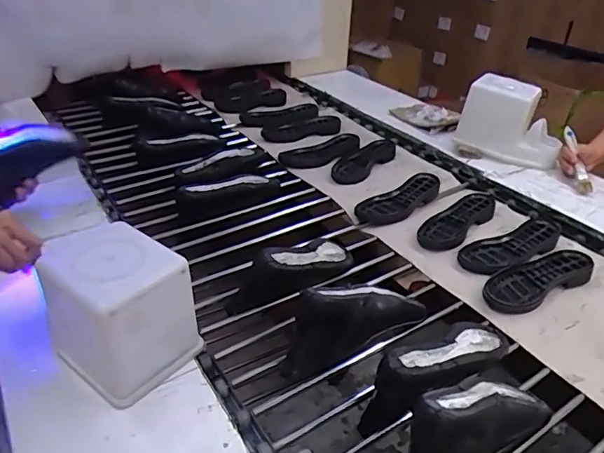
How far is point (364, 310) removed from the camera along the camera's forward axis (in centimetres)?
74.9

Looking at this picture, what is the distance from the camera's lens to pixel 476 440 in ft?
1.893

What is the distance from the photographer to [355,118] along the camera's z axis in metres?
1.561

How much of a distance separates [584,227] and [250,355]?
752 mm

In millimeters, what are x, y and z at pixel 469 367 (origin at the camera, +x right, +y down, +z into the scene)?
(228, 191, 675)

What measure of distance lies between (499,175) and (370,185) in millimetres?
317

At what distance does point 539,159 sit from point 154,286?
3.318 ft

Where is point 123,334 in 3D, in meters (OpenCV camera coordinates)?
(-0.210, 0.127, 0.585)

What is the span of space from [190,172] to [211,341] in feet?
1.674

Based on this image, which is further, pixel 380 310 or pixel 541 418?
pixel 380 310

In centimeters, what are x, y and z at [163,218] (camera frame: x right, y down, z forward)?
(-30.4, -1.8, 109.1)

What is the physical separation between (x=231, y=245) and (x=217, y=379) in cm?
34.3

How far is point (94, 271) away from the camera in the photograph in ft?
1.981

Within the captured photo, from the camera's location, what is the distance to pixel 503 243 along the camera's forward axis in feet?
3.226

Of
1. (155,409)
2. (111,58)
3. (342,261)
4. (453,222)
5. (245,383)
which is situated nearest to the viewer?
(155,409)

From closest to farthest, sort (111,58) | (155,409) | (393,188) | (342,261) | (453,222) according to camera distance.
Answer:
1. (155,409)
2. (342,261)
3. (453,222)
4. (393,188)
5. (111,58)

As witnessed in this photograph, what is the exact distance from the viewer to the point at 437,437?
22.18 inches

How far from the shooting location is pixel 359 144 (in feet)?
4.319

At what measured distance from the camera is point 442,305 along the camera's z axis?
0.855 m

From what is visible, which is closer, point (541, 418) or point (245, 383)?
point (541, 418)

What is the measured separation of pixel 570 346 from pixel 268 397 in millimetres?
479

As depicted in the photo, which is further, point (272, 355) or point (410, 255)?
point (410, 255)

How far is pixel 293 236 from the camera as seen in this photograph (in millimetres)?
1051
